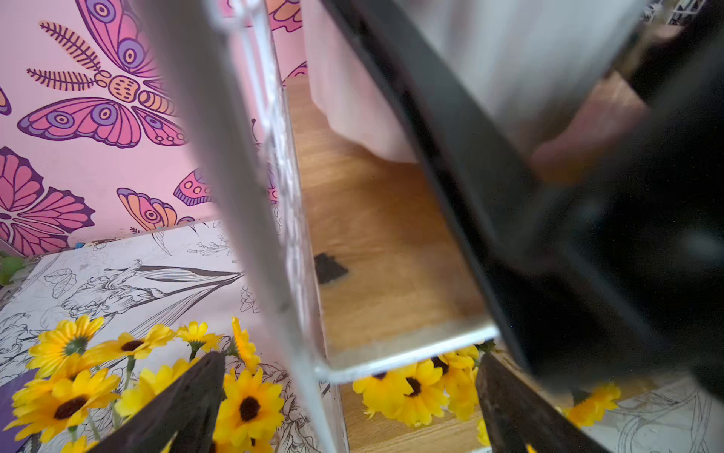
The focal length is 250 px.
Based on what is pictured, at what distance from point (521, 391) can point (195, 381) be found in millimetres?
97

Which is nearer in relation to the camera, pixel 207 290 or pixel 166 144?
pixel 207 290

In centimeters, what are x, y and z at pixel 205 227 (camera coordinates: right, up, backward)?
(-26.1, -1.0, -45.7)

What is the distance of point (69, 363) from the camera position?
0.146 m

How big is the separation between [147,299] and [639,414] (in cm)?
56.9

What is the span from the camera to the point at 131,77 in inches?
13.97

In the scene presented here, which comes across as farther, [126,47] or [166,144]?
[166,144]

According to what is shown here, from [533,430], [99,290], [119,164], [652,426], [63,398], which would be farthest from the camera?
[119,164]

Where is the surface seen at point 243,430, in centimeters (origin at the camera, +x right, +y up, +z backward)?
(-5.6, -10.2, -13.3)

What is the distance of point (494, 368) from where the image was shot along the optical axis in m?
0.088

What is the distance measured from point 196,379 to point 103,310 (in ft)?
1.335

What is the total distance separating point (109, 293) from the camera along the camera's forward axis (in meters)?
0.368

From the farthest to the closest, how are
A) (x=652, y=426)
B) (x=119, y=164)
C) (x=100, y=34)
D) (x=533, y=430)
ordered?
1. (x=119, y=164)
2. (x=100, y=34)
3. (x=652, y=426)
4. (x=533, y=430)

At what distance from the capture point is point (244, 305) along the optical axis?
13.36 inches

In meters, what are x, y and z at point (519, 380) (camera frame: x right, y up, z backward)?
(0.052, -0.046, -0.078)

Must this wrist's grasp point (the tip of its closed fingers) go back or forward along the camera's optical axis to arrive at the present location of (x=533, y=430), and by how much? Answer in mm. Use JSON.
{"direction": "back", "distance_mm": 26}

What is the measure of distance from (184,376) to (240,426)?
80mm

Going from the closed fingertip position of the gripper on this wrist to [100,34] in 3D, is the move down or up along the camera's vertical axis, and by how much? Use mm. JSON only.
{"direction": "up", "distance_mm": 273}

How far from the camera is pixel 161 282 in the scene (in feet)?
1.229

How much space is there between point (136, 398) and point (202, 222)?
0.392 metres

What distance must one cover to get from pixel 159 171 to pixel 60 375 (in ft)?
1.239

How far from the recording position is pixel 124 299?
35.9 cm

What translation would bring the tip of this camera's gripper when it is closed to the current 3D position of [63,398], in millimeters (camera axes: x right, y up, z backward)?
(-149, -35, -36)

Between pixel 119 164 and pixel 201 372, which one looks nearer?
pixel 201 372

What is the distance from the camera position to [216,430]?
5.05 inches

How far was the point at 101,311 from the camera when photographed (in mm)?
349

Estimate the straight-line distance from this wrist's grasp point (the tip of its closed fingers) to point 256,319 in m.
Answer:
0.267
